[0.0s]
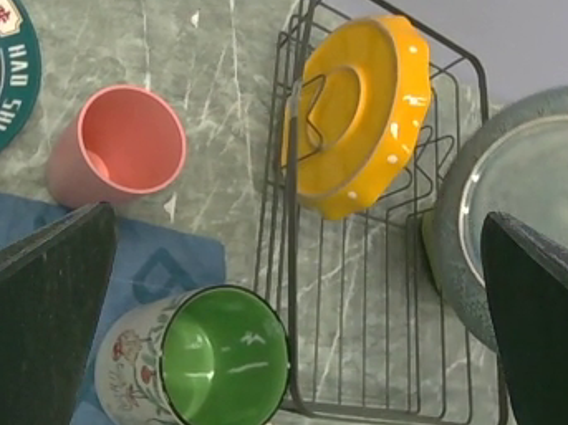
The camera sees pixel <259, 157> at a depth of 0.647 m.
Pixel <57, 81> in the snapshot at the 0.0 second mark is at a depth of 0.536 m.
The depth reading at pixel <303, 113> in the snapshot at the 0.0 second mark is 0.611 m.
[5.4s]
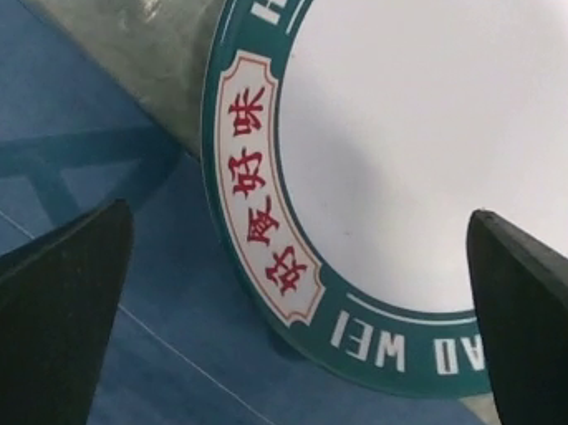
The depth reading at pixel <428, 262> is 0.233 m.
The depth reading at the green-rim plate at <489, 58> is 0.214 m.
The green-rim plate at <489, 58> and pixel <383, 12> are 0.044 m apart.
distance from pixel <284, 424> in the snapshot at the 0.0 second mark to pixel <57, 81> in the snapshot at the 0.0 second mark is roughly 0.354 m
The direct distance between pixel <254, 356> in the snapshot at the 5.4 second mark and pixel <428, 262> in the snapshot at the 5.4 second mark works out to 0.069 m.
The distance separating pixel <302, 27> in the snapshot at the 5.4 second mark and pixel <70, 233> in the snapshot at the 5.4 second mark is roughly 0.099 m.
